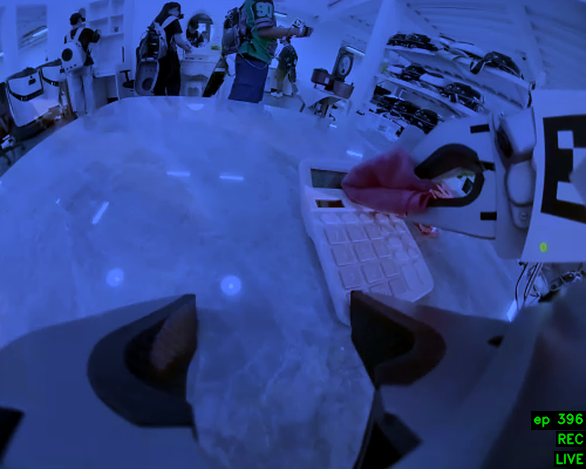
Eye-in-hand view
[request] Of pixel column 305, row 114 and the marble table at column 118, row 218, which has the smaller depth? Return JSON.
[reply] {"estimate": "marble table at column 118, row 218"}
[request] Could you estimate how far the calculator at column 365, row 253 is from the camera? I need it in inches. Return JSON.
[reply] {"estimate_in": 5.6}
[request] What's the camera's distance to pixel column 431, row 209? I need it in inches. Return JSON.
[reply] {"estimate_in": 5.2}
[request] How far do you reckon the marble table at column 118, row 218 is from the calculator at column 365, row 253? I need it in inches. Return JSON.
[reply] {"estimate_in": 8.3}
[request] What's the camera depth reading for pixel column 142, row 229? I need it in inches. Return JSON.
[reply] {"estimate_in": 4.5}
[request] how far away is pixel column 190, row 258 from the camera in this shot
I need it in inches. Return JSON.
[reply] {"estimate_in": 4.6}
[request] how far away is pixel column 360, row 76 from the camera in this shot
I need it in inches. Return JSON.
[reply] {"estimate_in": 73.9}
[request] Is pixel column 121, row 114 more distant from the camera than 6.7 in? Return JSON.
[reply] {"estimate": true}
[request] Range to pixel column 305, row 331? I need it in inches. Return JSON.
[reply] {"estimate_in": 4.4}
